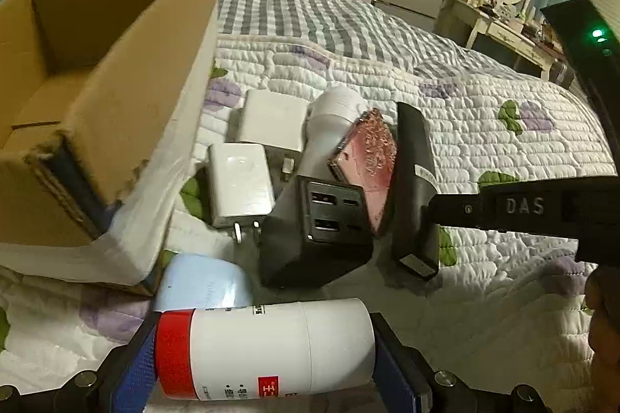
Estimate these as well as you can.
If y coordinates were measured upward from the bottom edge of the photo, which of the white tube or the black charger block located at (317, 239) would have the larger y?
the white tube
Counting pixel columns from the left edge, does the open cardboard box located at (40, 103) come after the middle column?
no
